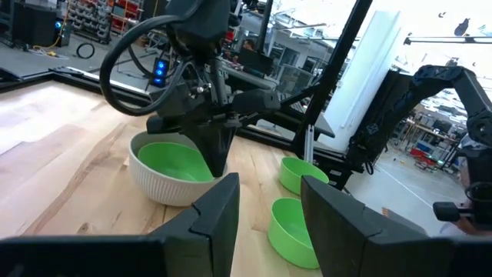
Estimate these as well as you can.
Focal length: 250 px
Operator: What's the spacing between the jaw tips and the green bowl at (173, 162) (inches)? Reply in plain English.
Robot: The green bowl at (173, 162) lies roughly 13.8 inches from the fingertips.
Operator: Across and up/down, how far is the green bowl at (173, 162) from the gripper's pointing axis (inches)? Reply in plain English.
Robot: The sideways and vertical offset from the gripper's axis to the green bowl at (173, 162) is 5.5 inches left and 5.0 inches down.
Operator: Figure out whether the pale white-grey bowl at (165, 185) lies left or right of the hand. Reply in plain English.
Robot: To center on the pale white-grey bowl at (165, 185), the arm must translate left.
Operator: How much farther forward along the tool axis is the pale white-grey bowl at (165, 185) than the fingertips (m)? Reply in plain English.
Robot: The approach-axis offset between the TCP and the pale white-grey bowl at (165, 185) is 0.183 metres.
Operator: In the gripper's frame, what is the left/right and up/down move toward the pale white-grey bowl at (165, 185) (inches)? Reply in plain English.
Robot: The sideways and vertical offset from the gripper's axis to the pale white-grey bowl at (165, 185) is 4.6 inches left and 4.2 inches down.
